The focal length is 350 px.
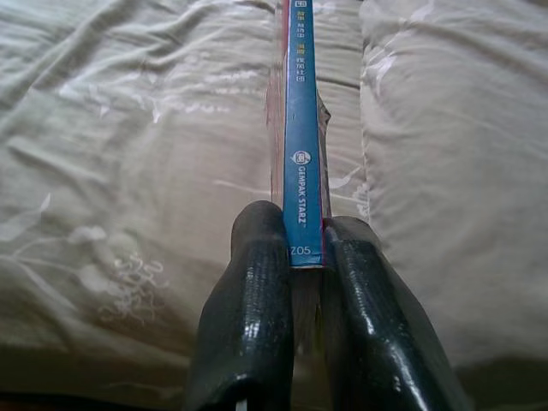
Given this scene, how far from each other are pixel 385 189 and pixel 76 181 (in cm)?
27.6

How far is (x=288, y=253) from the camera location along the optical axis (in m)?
0.08

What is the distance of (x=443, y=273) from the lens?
0.20 meters

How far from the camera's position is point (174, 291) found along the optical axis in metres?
0.28

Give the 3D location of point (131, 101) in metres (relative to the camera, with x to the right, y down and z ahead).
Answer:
(-0.160, -0.116, 0.384)

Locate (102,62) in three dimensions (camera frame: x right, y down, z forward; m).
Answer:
(-0.207, -0.173, 0.414)

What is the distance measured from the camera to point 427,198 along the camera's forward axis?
23.7 cm

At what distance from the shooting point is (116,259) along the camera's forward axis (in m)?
0.29

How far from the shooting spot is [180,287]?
28.1 cm

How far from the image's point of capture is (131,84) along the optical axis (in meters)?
0.40

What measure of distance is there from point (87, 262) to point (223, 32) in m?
0.35

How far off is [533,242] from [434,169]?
2.97 inches

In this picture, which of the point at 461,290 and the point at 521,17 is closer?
the point at 461,290

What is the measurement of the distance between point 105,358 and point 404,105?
332 mm

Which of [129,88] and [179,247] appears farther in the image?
[129,88]

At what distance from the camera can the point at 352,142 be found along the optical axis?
374 millimetres

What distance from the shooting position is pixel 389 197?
0.889ft

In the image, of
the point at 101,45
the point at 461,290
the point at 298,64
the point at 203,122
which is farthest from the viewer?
the point at 101,45

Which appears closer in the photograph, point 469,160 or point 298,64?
point 298,64

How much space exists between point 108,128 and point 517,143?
0.37 meters

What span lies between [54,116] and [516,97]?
43.4 centimetres

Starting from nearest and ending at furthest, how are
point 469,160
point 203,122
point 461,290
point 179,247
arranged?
1. point 461,290
2. point 469,160
3. point 179,247
4. point 203,122

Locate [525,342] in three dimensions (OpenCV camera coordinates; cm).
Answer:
(13.0, 7.1, 17.7)
